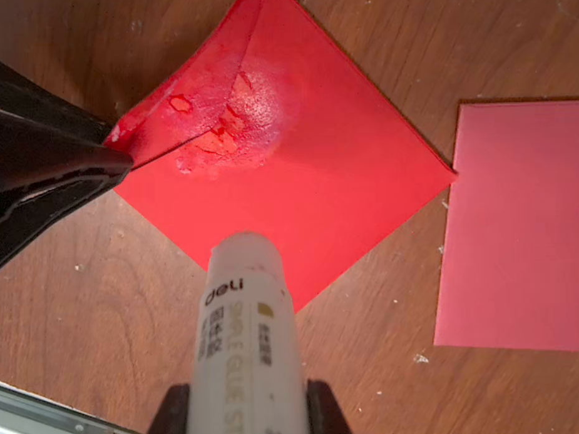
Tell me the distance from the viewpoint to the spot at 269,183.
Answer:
20.3 cm, roughly.
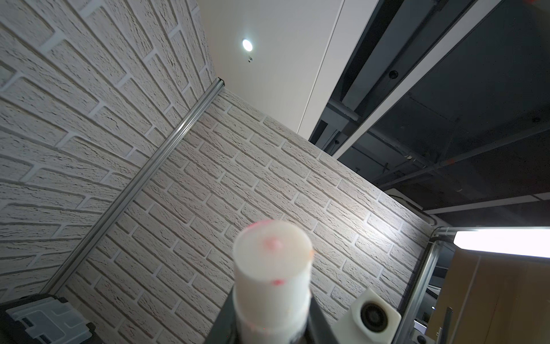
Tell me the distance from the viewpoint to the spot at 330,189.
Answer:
71.2 cm, roughly.
